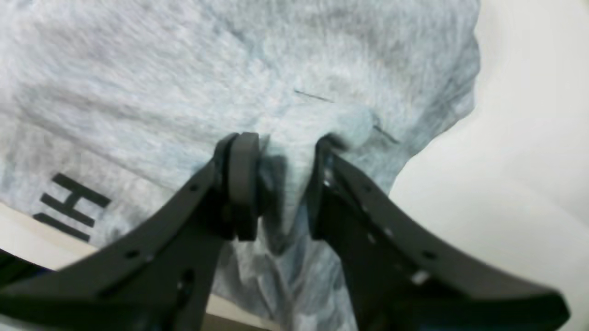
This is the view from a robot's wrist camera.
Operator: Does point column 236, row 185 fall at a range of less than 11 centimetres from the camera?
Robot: Yes.
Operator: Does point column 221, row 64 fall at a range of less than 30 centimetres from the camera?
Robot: Yes.
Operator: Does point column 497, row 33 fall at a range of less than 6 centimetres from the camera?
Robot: No.
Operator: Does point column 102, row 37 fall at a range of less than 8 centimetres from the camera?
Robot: No.
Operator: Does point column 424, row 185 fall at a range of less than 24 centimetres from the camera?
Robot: Yes.
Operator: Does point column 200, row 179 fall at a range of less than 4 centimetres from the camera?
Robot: No.
